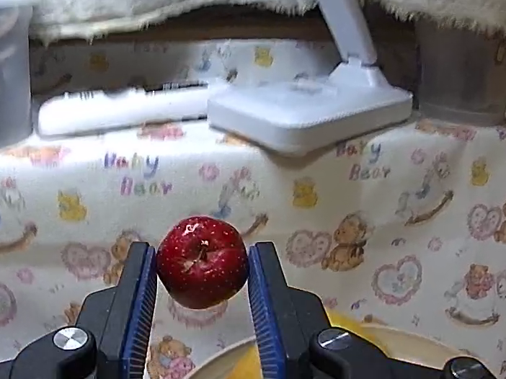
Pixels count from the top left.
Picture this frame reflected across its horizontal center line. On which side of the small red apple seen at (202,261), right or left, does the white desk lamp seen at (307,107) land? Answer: right
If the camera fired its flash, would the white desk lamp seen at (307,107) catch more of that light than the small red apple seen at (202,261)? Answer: no
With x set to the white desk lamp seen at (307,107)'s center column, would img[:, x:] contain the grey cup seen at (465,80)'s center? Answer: yes
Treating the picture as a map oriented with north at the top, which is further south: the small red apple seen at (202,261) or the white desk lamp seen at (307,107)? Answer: the small red apple
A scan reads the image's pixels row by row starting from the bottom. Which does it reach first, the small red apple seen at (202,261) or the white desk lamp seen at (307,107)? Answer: the small red apple
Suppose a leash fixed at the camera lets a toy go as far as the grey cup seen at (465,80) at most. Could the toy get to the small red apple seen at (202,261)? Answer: yes
